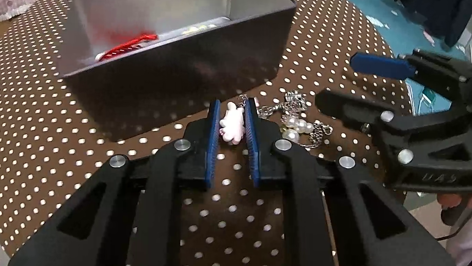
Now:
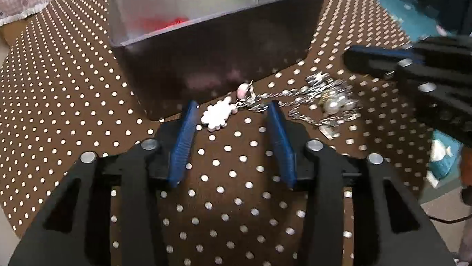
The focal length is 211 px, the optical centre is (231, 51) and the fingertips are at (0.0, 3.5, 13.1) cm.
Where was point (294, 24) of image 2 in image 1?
[263, 43]
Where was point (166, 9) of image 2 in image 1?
[133, 25]
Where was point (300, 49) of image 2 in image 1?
[270, 67]
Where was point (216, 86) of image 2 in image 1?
[176, 109]
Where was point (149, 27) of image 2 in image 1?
[112, 46]
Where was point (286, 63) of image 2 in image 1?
[254, 82]
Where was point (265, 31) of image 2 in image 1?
[231, 52]
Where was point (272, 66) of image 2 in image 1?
[237, 87]
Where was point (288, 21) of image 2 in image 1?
[256, 40]
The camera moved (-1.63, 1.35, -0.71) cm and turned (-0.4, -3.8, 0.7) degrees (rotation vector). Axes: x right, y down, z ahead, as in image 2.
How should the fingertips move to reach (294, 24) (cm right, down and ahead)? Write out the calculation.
In image 1: (263, 43)
Lens distortion: too large to triangulate
Estimated depth: about 13.7 cm
Right of the camera: about 4.3 cm
Down from the camera: about -1.8 cm
From the fingertips = (right, down, depth) - fingertips = (4.3, -1.8, 13.7) - (0.0, 3.5, 13.1) = (4.3, -5.3, 0.6) cm
Between the fingers? no
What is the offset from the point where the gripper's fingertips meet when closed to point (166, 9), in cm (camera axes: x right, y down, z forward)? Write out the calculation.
In image 1: (133, 25)
Lens distortion: too large to triangulate
Estimated depth: about 18.4 cm
Right of the camera: about -5.9 cm
Down from the camera: about -3.8 cm
From the fingertips = (right, down, depth) - fingertips = (-5.9, -3.8, 18.4) - (0.0, 3.5, 13.1) = (-5.9, -7.3, 5.3) cm
Between the fingers? no
